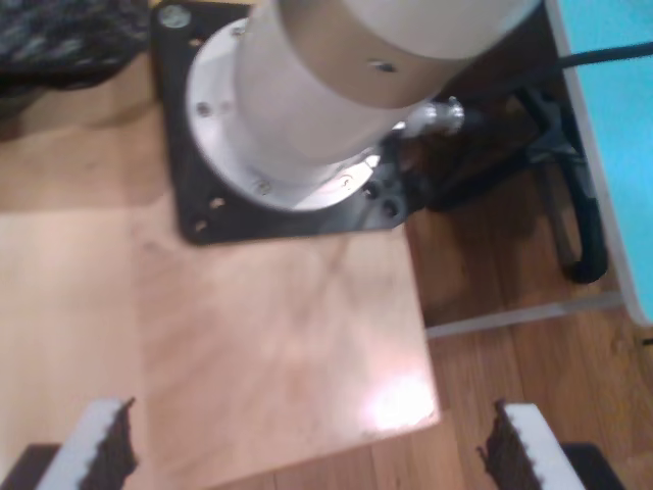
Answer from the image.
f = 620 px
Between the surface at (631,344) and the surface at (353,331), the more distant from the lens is the surface at (631,344).
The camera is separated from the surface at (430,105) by 0.383 meters.
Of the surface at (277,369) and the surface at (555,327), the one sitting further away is the surface at (555,327).
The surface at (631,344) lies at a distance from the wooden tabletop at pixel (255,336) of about 1.312 meters.
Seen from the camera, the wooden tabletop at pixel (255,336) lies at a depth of 0.355 meters.
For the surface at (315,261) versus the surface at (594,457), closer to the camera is the surface at (594,457).
